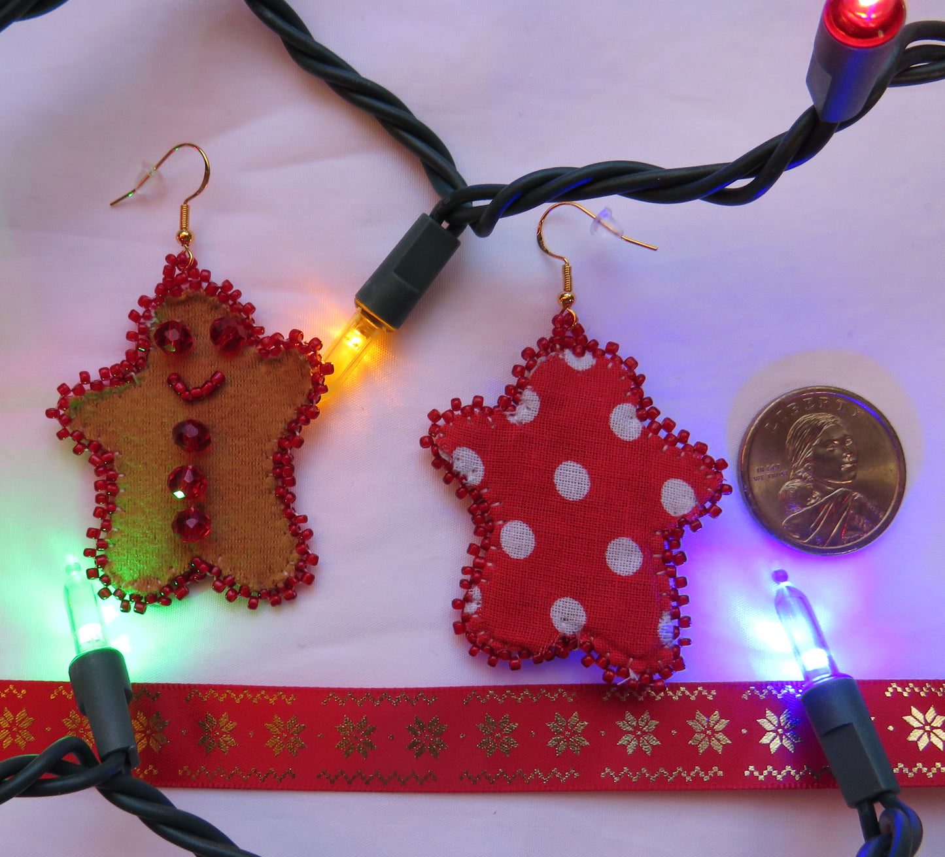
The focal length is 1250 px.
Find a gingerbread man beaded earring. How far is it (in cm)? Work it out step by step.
Pixel: (575, 508)
Edges: (545, 214), (605, 678)
Size in pixels = √((605 − 545)² + (678 − 214)²) = 468 px
Actual size ≈ 7.4 cm
Depth = focal length × actual size ÷ size in pixels = 1250 × 7.4 ÷ 468 = 19.8 cm
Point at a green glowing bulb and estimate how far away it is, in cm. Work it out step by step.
Pixel: (83, 610)
Edges: (70, 555), (91, 649)
Size in pixels = √((91 − 70)² + (649 − 555)²) = 96 px
Actual size ≈ 1.5 cm
Depth = focal length × actual size ÷ size in pixels = 1250 × 1.5 ÷ 96 = 19.5 cm
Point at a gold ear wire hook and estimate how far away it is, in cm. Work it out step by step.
Pixel: (566, 265)
Edges: (558, 301), (596, 214)
Size in pixels = √((596 − 558)² + (301 − 214)²) = 95 px
Actual size ≈ 1.5 cm
Depth = focal length × actual size ÷ size in pixels = 1250 × 1.5 ÷ 95 = 19.7 cm
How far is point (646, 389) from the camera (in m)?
0.205
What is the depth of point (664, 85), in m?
0.214
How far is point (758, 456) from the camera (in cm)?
20.3
